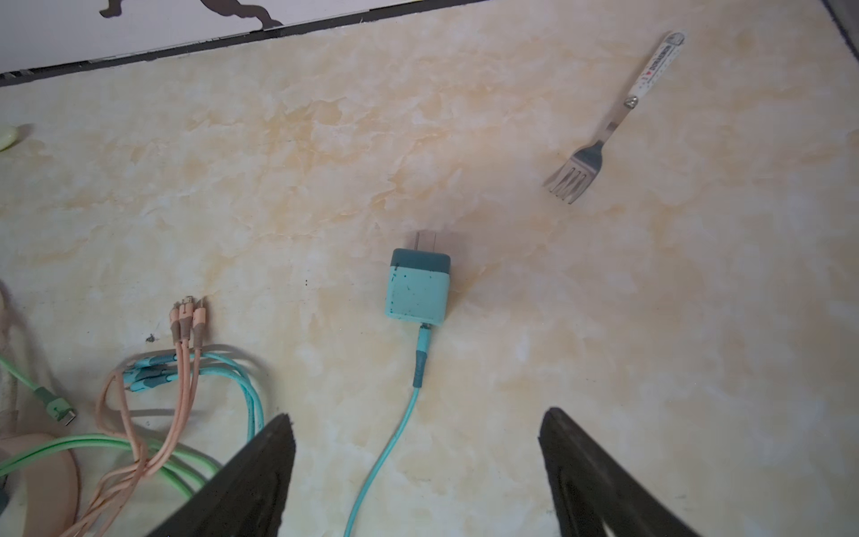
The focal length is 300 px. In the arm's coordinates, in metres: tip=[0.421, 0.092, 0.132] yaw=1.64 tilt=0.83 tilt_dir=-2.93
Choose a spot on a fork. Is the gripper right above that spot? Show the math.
Fork: at (576, 174)
Going straight down, the gripper lands at: (440, 397)
Offset right in the image ≈ 0.113 m
Offset up in the image ≈ 0.150 m
Image right, in the arm's axes = (cos(yaw), sin(yaw)) = (cos(1.64), sin(1.64)) = (-0.069, 0.998)
Image up, in the arm's axes = (-sin(yaw), cos(yaw)) = (-0.998, -0.069)
Move = offset right × image right + offset up × image up = 0.113 × (-0.069, 0.998) + 0.150 × (-0.998, -0.069) = (-0.157, 0.102) m
Goal = tip + move = (0.421, 0.092) + (-0.157, 0.102) = (0.264, 0.194) m
Distance to move = √((-0.157)² + 0.102²) = 0.187 m
Lined up (within 0.02 m)? 0.187 ≥ 0.02, so no
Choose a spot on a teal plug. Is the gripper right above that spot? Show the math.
Teal plug: at (418, 291)
Going straight down, the gripper lands at: (440, 397)
Offset right in the image ≈ -0.011 m
Offset up in the image ≈ 0.063 m
Image right, in the arm's axes = (cos(yaw), sin(yaw)) = (cos(1.64), sin(1.64)) = (-0.069, 0.998)
Image up, in the arm's axes = (-sin(yaw), cos(yaw)) = (-0.998, -0.069)
Move = offset right × image right + offset up × image up = -0.011 × (-0.069, 0.998) + 0.063 × (-0.998, -0.069) = (-0.062, -0.015) m
Goal = tip + move = (0.421, 0.092) + (-0.062, -0.015) = (0.359, 0.077) m
Distance to move = √((-0.062)² + (-0.015)²) = 0.064 m
Lined up (within 0.02 m)? 0.064 ≥ 0.02, so no
